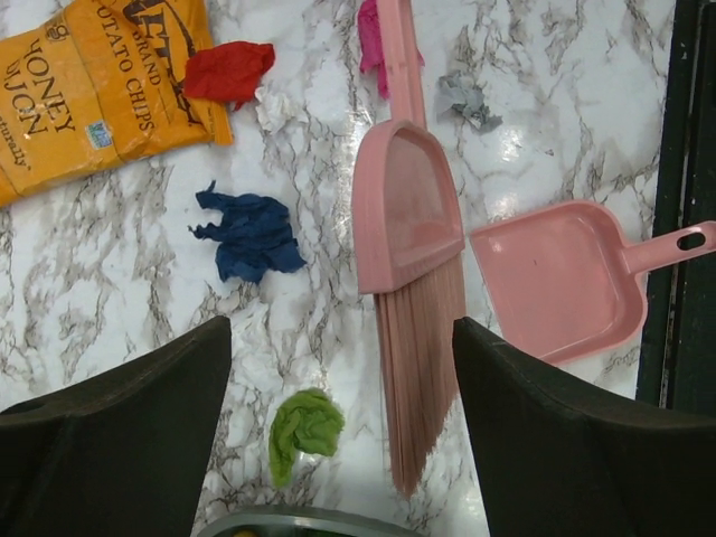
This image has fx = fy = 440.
Q: For someone behind the camera facing the same way, is the pink dustpan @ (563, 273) on their left-hand side?
A: No
Q: Say the pink dustpan is blown leftward. Does it drift toward the middle or the edge of the image?
A: The middle
Q: Would pushing the grey scrap @ (461, 95) to the right, as seen from the camera, move it toward the green scrap @ (307, 425)?
A: No
Q: Dragging both straight at the camera, does the thin pink handle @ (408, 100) reach it after the green scrap @ (307, 425)?
A: No
Q: Is the grey scrap @ (461, 95) in the direction the gripper goes when it moves left in the camera image?
A: No
Q: If the blue scrap @ (254, 234) is pushed straight away from the thin pink handle, which way does the blue scrap @ (254, 234) slide in the image, left or right?
A: Left
